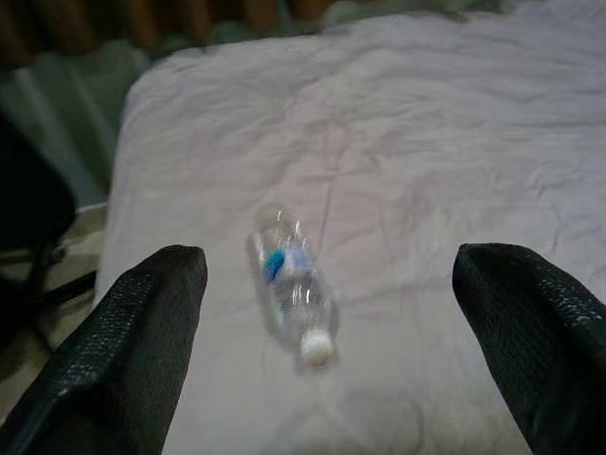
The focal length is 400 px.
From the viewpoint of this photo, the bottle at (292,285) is 39.1cm away.
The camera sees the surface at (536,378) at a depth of 7.0cm.
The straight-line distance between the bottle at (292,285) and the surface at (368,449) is 15.6cm.
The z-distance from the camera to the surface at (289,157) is 62.1cm.
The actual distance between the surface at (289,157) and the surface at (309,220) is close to 15.6cm.
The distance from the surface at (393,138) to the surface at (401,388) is 41.5cm.
